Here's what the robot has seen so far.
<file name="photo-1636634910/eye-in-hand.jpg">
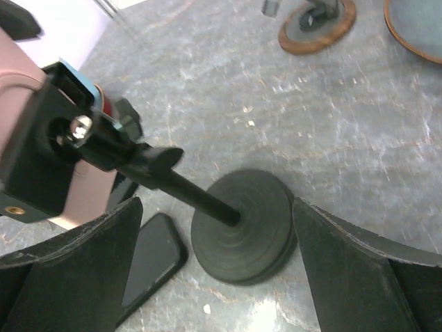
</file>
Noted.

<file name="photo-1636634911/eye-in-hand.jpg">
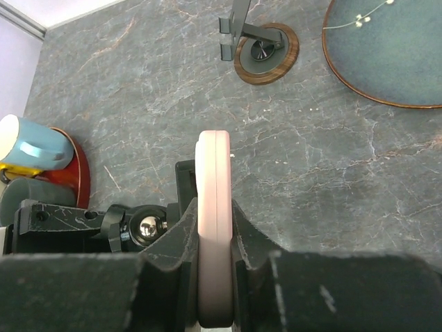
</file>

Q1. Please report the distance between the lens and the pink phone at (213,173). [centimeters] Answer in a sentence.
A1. Its depth is about 10.3 cm.

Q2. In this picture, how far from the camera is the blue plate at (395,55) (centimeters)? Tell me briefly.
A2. 29.6 cm or so.

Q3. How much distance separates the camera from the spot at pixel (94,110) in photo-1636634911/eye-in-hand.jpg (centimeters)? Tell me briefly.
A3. Maybe 54.1 cm.

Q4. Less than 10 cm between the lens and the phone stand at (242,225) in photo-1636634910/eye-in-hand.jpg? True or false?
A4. False

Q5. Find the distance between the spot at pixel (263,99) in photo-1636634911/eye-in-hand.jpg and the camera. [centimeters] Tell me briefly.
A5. Roughly 36.9 cm from the viewpoint.

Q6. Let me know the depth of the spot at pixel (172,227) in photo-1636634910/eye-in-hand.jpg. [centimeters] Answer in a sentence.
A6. I'd say 30.6 cm.

